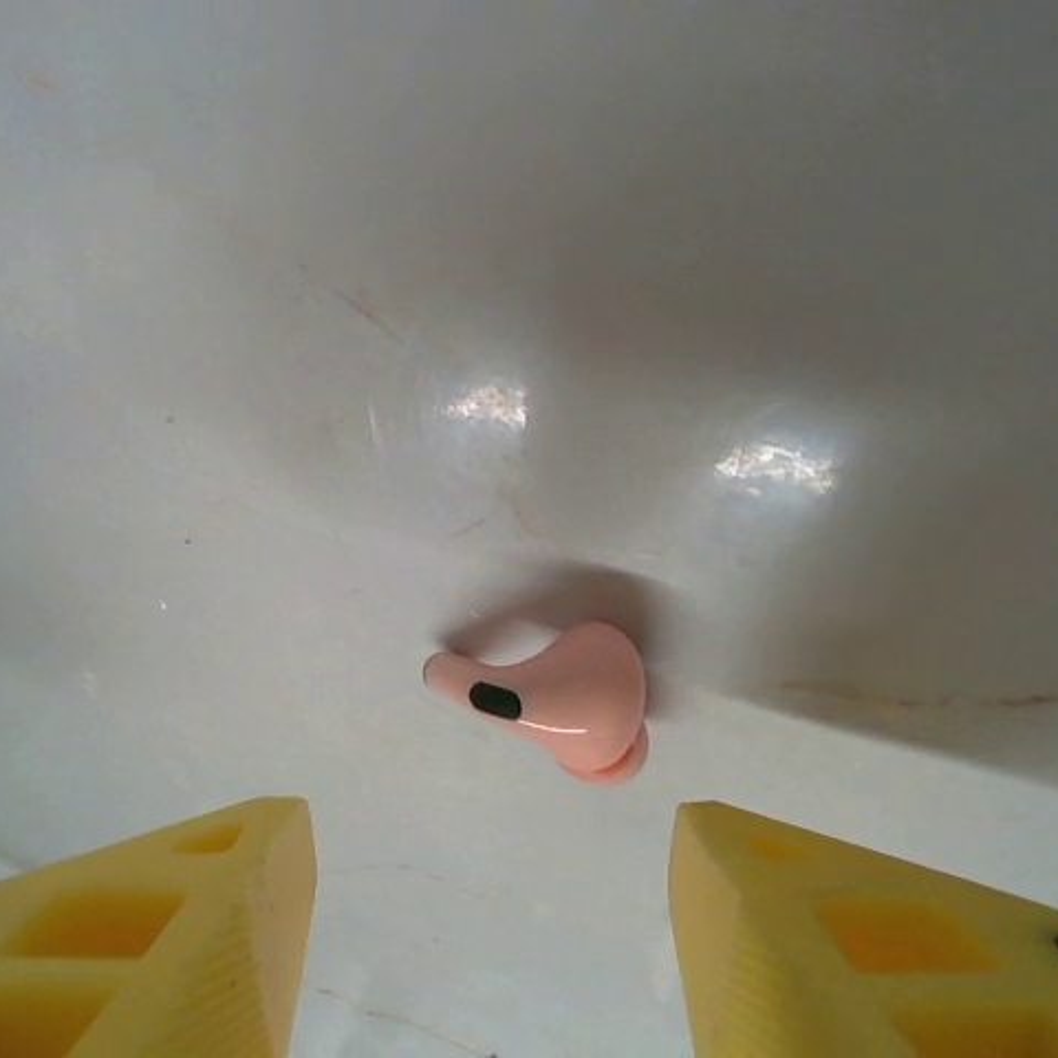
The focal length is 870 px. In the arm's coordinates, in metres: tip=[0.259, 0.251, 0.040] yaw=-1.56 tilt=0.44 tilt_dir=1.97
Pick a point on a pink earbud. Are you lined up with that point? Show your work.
Pink earbud: pixel (576, 699)
Going straight down, the gripper lands at: (537, 750)
Gap right in the picture ≈ 0.003 m
Gap up in the picture ≈ 0.008 m
Picture right, in the arm's axes = (cos(yaw), sin(yaw)) = (cos(-1.56), sin(-1.56)) = (0.011, -1.000)
Picture up, in the arm's axes = (-sin(yaw), cos(yaw)) = (1.000, 0.011)
Move = gap right × picture right + gap up × picture up = 0.003 × (0.011, -1.000) + 0.008 × (1.000, 0.011) = (0.008, -0.003) m
Goal = tip + move = (0.259, 0.251) + (0.008, -0.003) = (0.267, 0.248) m
Length of the move = √(0.008² + (-0.003)²) = 0.009 m
Lined up (within 0.02 m)? 0.009 < 0.02, so yes
